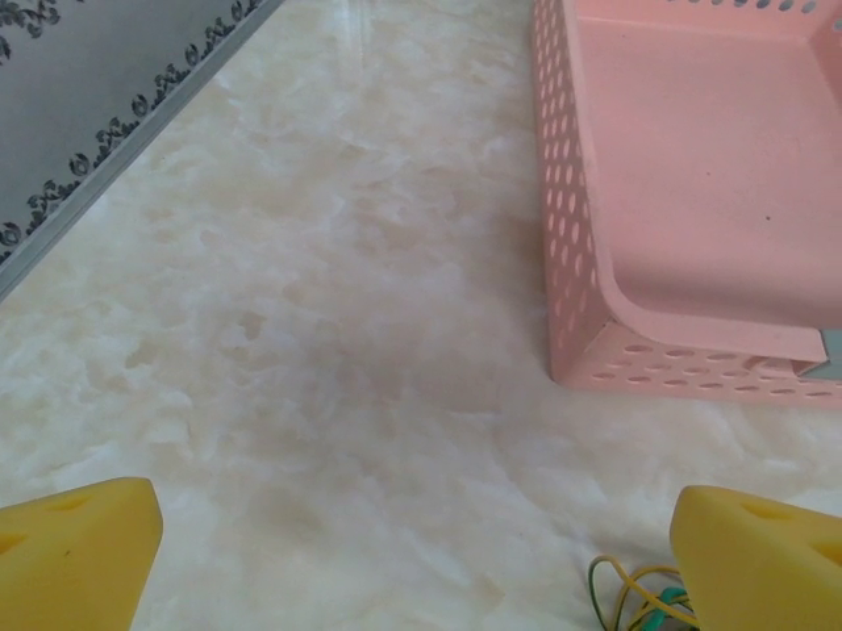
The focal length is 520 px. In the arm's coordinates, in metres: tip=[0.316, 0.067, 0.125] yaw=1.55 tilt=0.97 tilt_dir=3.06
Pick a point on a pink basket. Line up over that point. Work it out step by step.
Pink basket: pixel (691, 121)
Where the gripper would land: (389, 559)
Offset right in the image ≈ 0.172 m
Offset up in the image ≈ 0.238 m
Image right, in the arm's axes = (cos(yaw), sin(yaw)) = (cos(1.55), sin(1.55)) = (0.021, 1.000)
Image up, in the arm's axes = (-sin(yaw), cos(yaw)) = (-1.000, 0.021)
Move = offset right * image right + offset up * image up = 0.172 * (0.021, 1.000) + 0.238 * (-1.000, 0.021) = (-0.234, 0.177) m
Goal = tip + move = (0.316, 0.067) + (-0.234, 0.177) = (0.082, 0.244) m
Length of the move = sqrt((-0.234)^2 + 0.177^2) = 0.293 m
Lined up before moving (within 0.02 m)? 0.293 >= 0.02, so no
